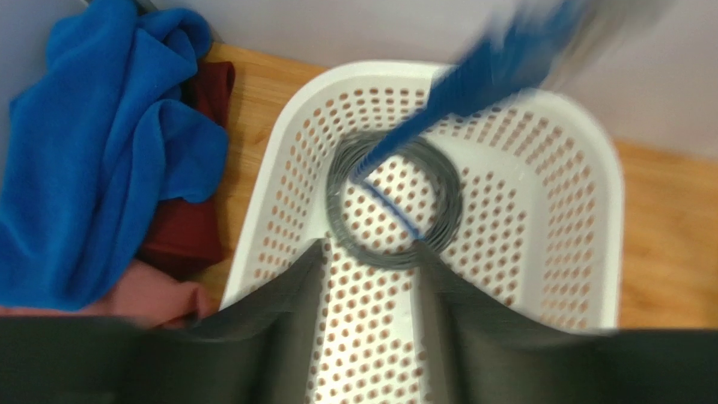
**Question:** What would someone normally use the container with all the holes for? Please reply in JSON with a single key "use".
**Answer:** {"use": "holding and carrying items such as laundry or household things"}

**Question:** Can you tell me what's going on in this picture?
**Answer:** A gripper is reaching over a white perforated basket with a dark coil inside and a blurry blue object above it, while blue, dark red and pink cloths lie to the left on a wooden surface.

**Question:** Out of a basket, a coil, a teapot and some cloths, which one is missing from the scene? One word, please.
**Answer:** Teapot

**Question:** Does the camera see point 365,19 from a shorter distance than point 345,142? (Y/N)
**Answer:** Y.

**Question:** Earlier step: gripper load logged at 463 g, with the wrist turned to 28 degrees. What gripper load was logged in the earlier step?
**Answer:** The logged gripper load was 463 g.

